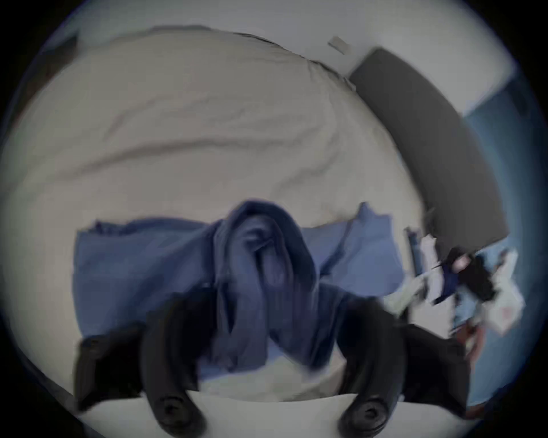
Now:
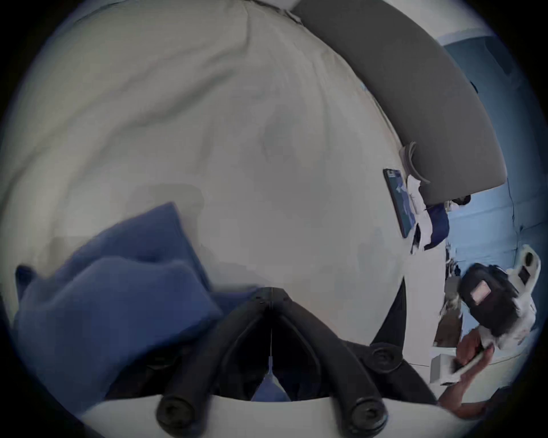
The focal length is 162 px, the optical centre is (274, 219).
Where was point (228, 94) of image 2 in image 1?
[337, 172]
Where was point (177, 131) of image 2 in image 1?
[325, 184]
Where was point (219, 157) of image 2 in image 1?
[338, 201]
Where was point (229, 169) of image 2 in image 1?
[341, 207]
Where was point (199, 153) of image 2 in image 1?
[332, 197]
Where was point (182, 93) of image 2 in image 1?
[322, 165]
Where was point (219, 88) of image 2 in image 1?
[334, 167]
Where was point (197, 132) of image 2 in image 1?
[331, 187]
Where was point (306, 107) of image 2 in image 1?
[363, 184]
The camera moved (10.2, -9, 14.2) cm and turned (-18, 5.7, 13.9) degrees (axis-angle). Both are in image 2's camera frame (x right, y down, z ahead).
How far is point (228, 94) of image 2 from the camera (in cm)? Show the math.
Match in image 1: (337, 172)
Lens distortion: too large to triangulate
Depth ≈ 11.5 cm
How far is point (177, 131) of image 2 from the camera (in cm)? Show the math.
Match in image 1: (325, 184)
Lens distortion: too large to triangulate
Depth ≈ 8.9 cm
